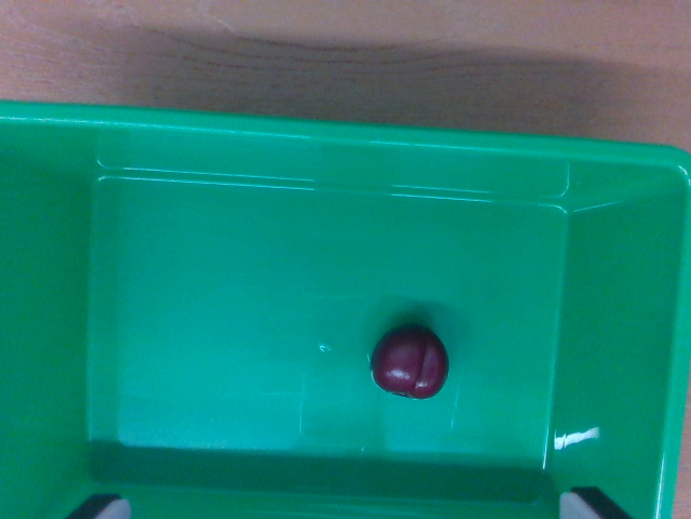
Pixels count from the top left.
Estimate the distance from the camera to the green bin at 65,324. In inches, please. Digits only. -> 17.6
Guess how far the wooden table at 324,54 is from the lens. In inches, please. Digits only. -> 18.3
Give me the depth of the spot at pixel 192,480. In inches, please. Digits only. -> 19.4
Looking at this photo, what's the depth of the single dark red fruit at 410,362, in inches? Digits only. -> 17.6
